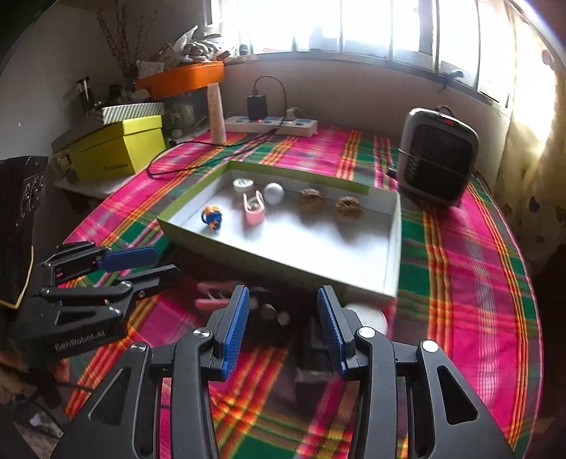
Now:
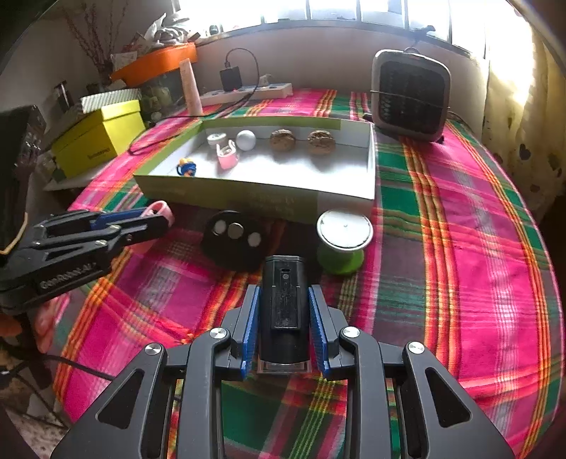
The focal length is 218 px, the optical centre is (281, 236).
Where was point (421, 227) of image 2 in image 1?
[429, 308]
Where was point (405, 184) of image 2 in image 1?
[421, 261]
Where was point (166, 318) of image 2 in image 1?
hidden
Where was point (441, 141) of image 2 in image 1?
[458, 205]
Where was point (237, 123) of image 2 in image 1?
[265, 171]
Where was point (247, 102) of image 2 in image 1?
[272, 136]
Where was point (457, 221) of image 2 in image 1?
[462, 301]
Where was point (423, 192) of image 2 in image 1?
[436, 270]
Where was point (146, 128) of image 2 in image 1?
[166, 146]
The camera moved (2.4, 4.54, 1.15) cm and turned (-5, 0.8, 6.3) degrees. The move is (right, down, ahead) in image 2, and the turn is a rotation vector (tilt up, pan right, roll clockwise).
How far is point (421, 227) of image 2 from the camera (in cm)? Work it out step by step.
Same point in image 1: (429, 308)
Lens distortion: too large to triangulate
Depth ~ 15.6 cm
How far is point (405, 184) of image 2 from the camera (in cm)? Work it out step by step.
Same point in image 1: (421, 261)
Lens distortion: too large to triangulate
Depth ~ 19.2 cm
